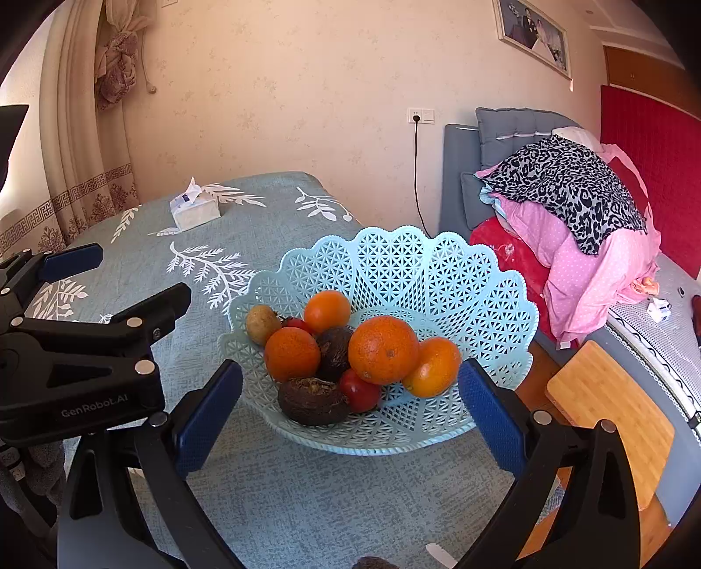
Input: width of the round orange at (383, 348), in m? Tell me briefly.
Output: roughly 0.038 m
Input: Need depth of the round orange at (383, 348) from the camera. Give it in m. Tell me briefly.
Output: 0.135 m, roughly.
Input: Between the pale blue lacy basket at (444, 285) and the round orange at (383, 348), how far is it, in m? Tell me briefly.
Output: approx 0.123 m
Input: At what distance from the camera does the red fruit at (363, 396) appear, in m? Tell me briefly.
Output: It's roughly 0.150 m from the lens.
Input: Report the depth value at the pale blue lacy basket. Give it in m. Tell me briefly.
Output: 0.232 m or so.
